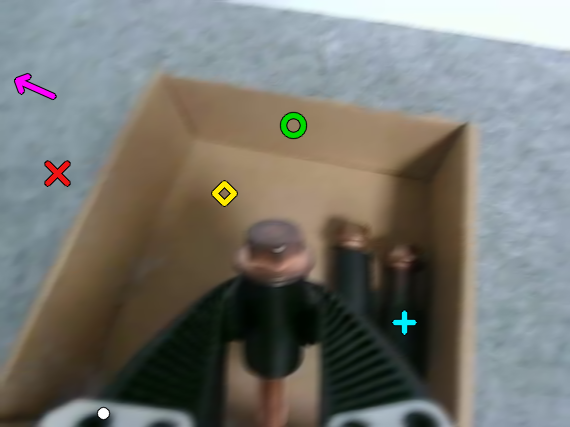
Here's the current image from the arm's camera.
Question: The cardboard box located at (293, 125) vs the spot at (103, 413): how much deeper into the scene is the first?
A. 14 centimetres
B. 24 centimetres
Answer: A

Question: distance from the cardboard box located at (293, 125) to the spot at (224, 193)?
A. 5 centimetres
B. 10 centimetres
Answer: A

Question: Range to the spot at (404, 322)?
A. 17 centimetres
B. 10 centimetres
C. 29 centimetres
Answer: A

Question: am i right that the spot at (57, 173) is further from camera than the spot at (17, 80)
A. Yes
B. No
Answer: B

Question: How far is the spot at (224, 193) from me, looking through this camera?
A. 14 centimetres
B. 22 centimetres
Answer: B

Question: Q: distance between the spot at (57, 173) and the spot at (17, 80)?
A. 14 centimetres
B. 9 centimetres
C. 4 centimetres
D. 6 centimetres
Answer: B

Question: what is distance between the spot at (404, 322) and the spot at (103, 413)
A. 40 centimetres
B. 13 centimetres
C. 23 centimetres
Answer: B

